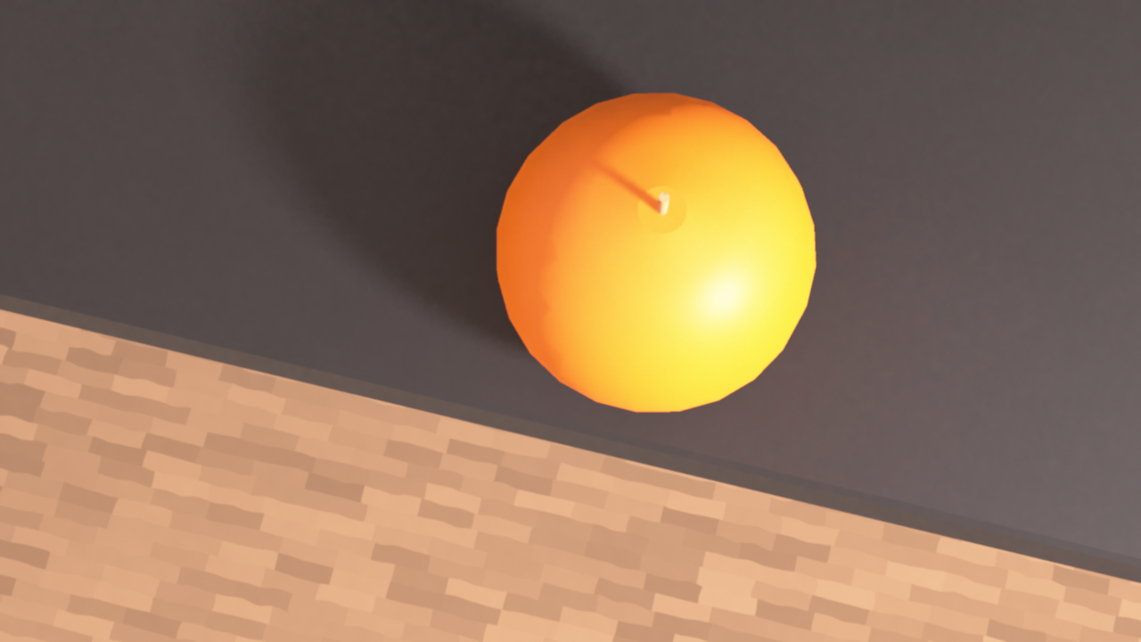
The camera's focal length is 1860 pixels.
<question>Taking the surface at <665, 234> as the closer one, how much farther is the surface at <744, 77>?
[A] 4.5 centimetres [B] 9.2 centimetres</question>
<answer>B</answer>
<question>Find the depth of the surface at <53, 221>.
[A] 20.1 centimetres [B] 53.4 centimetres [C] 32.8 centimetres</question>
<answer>B</answer>
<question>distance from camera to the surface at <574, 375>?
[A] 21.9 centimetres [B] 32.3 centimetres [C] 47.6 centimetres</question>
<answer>C</answer>
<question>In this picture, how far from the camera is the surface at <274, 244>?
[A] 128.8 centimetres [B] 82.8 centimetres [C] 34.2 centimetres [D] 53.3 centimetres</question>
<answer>D</answer>
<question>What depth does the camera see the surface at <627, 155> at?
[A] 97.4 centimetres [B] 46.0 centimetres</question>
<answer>B</answer>
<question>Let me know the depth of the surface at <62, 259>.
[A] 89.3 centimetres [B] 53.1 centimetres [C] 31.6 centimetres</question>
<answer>B</answer>
